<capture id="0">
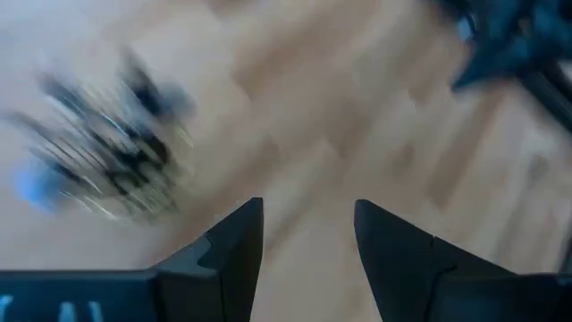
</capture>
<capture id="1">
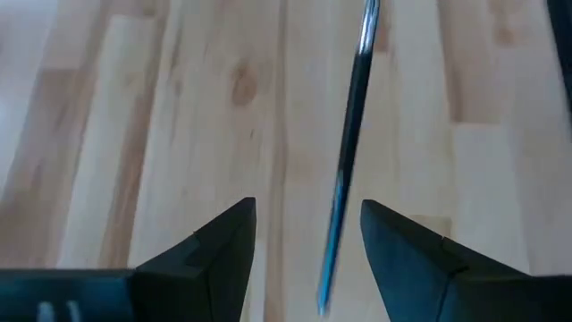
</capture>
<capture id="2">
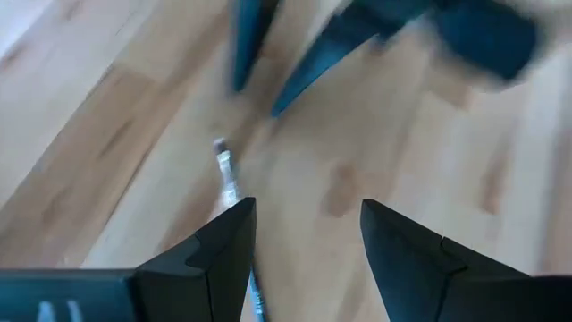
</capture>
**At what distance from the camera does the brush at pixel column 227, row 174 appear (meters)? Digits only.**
0.167

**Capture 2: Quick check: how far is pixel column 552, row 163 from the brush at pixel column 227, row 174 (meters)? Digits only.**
0.256

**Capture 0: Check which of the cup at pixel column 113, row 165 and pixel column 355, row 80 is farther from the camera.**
pixel column 355, row 80

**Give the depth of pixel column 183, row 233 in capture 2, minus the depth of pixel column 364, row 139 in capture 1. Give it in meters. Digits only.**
-0.054

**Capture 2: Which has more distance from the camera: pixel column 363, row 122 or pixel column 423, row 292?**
pixel column 363, row 122

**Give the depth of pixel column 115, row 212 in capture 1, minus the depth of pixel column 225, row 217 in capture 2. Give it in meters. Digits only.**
0.107

